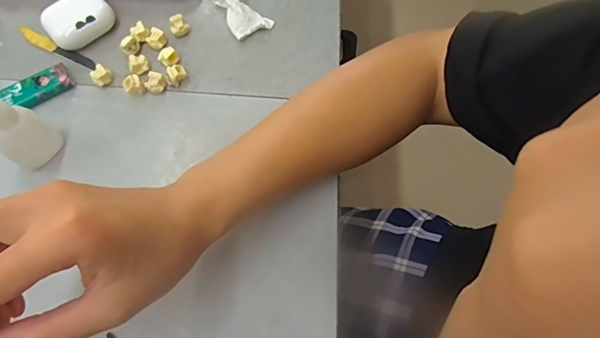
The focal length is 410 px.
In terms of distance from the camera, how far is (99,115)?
316 millimetres

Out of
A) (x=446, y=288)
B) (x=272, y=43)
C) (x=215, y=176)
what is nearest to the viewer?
(x=215, y=176)

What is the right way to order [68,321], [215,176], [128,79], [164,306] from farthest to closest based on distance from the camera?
[128,79], [164,306], [215,176], [68,321]

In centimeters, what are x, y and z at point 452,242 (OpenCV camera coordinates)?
(17.5, 8.4, 49.7)

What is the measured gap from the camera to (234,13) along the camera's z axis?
0.347m

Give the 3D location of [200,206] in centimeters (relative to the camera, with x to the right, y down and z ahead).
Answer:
(-5.5, 2.0, 22.2)

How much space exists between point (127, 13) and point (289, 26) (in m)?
0.142

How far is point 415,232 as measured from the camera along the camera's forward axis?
49.2 cm

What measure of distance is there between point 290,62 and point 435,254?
0.274 meters

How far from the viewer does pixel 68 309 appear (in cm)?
17.9

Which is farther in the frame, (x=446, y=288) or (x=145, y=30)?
(x=446, y=288)

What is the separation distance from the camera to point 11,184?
285 mm

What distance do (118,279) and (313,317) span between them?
0.140 m

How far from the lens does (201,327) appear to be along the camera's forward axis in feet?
0.888

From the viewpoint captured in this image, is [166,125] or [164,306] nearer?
[164,306]

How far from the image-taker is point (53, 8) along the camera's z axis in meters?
0.324

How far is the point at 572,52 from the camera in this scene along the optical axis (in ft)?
0.776

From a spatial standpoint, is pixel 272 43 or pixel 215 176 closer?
pixel 215 176

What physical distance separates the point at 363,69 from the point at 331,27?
97 millimetres

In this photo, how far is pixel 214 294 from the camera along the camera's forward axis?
27.8 centimetres

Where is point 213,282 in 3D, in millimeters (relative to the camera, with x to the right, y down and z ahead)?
(-59, 77, 280)

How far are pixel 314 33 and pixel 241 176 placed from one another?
0.574ft

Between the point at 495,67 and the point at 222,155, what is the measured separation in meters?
0.176
